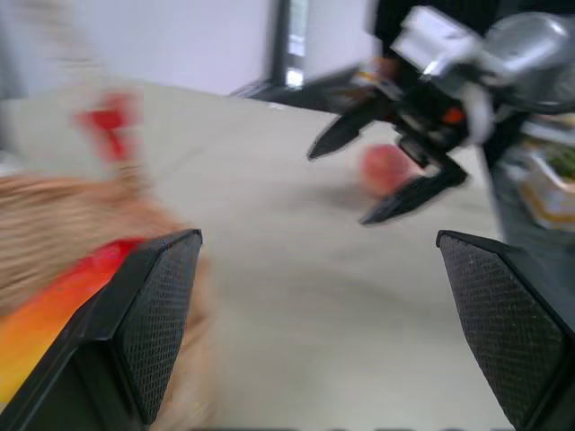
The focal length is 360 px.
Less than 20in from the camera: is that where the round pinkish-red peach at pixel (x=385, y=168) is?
Yes
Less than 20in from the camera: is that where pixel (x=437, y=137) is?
Yes
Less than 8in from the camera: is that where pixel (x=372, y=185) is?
No
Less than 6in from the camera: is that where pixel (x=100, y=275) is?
No
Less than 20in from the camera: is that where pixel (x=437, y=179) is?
Yes
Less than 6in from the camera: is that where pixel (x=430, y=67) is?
No
